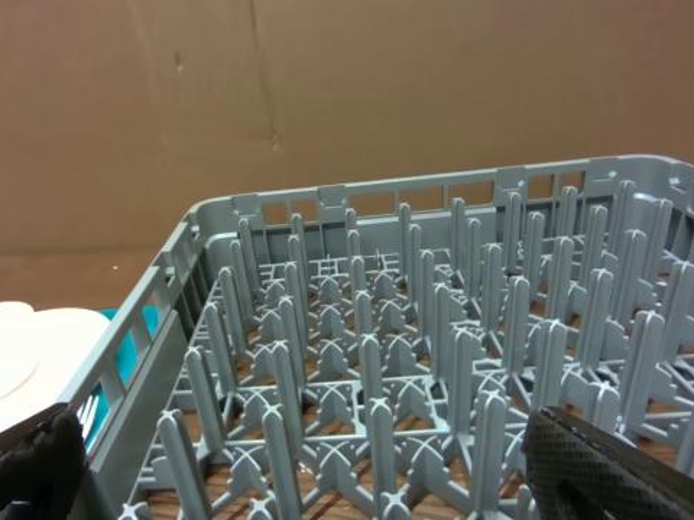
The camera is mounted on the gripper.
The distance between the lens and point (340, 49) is 0.535 meters.
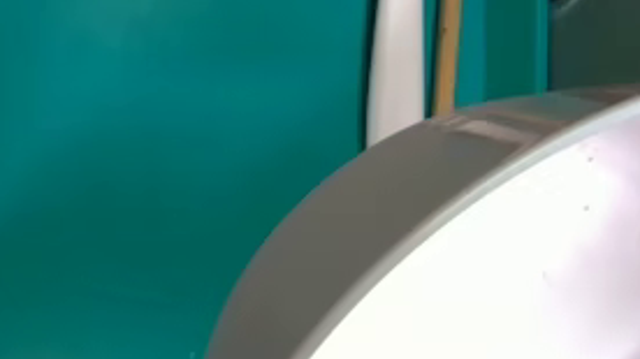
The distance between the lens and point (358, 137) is 0.276 meters.
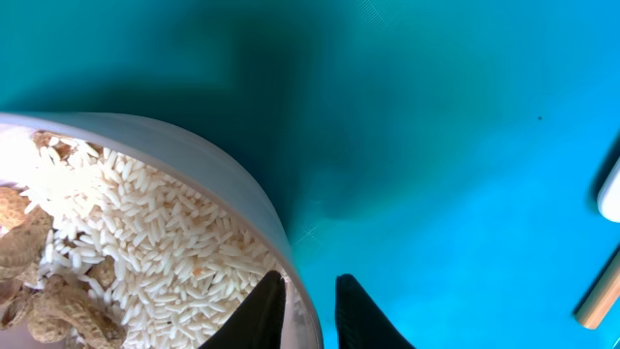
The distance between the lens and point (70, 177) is 0.100 meters.
